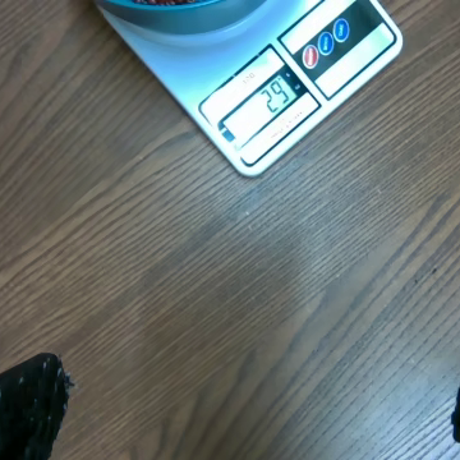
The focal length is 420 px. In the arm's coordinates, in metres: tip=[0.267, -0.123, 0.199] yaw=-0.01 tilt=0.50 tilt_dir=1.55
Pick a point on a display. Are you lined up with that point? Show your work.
Display: pixel (276, 95)
Going straight down, the gripper lands at: (266, 290)
Offset right in the image ~ 0.006 m
Offset up in the image ~ 0.137 m
Image right, in the arm's axes = (cos(yaw), sin(yaw)) = (cos(-0.01), sin(-0.01)) = (1.000, -0.010)
Image up, in the arm's axes = (-sin(yaw), cos(yaw)) = (0.010, 1.000)
Move = offset right * image right + offset up * image up = 0.006 * (1.000, -0.010) + 0.137 * (0.010, 1.000) = (0.007, 0.137) m
Target = tip + move = (0.267, -0.123) + (0.007, 0.137) = (0.274, 0.014) m
Length of the move = sqrt(0.007**2 + 0.137**2) = 0.137 m
Lined up (within 0.02 m)? 0.137 >= 0.02, so no
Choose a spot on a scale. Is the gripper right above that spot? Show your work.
Scale: pixel (260, 76)
Going straight down, the gripper lands at: (266, 290)
Offset right in the image ~ -0.006 m
Offset up in the image ~ 0.150 m
Image right, in the arm's axes = (cos(yaw), sin(yaw)) = (cos(-0.01), sin(-0.01)) = (1.000, -0.010)
Image up, in the arm's axes = (-sin(yaw), cos(yaw)) = (0.010, 1.000)
Move = offset right * image right + offset up * image up = -0.006 * (1.000, -0.010) + 0.150 * (0.010, 1.000) = (-0.005, 0.150) m
Target = tip + move = (0.267, -0.123) + (-0.005, 0.150) = (0.262, 0.027) m
Length of the move = sqrt((-0.005)**2 + 0.150**2) = 0.150 m
Lined up (within 0.02 m)? 0.150 >= 0.02, so no
